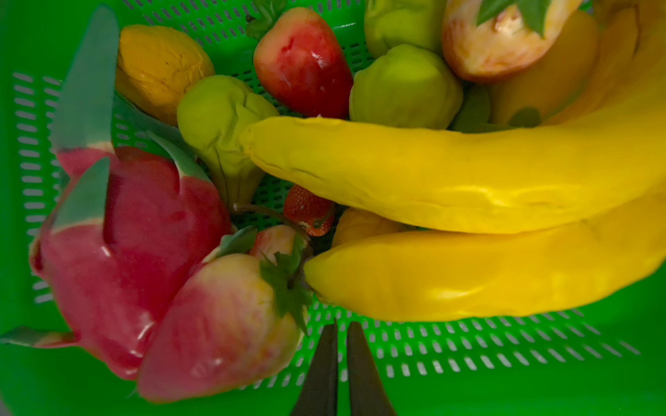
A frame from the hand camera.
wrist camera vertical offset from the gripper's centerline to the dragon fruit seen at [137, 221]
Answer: Up 3.0 cm.
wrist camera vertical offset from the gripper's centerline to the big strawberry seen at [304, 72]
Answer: Up 9.1 cm.
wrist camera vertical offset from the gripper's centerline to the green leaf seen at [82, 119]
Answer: Up 7.0 cm.
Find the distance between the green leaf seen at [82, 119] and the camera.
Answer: 12.8 cm.
